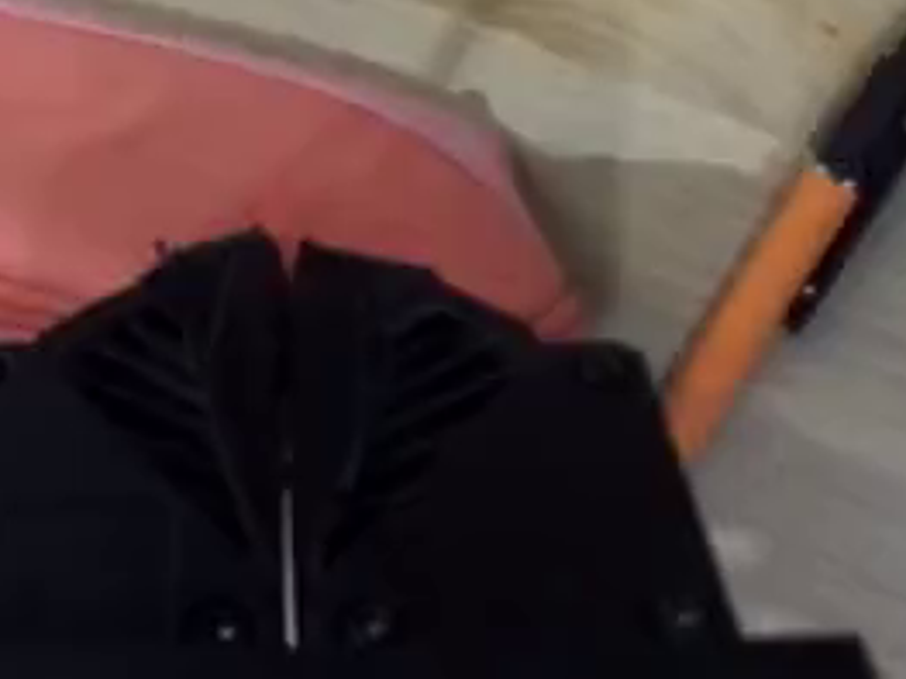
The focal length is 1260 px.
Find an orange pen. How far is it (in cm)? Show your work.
Location: (790, 267)
Edges: (774, 211), (847, 258)
Span in pixels = √((847 − 774)² + (258 − 211)²) = 87 px
Physical span ≈ 1.6 cm
Depth = focal length × physical span / span in pixels = 1260 × 1.6 / 87 = 23.2 cm
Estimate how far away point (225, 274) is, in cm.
17.4
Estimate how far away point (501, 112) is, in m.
0.264
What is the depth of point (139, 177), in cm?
22.5
